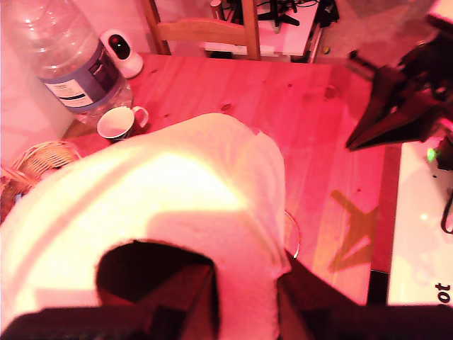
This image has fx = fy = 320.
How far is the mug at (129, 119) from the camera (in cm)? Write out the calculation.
True span ≈ 11.7 cm
Edges: (97, 131), (148, 113)
Apparent span = sqrt((148 - 97)^2 + (131 - 113)^2) = 54 px
Depth = focal length * true span / apparent span = 320 * 11.7 / 54 = 69.3 cm
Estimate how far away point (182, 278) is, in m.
0.09
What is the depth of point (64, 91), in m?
0.67
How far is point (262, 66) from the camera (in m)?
0.79
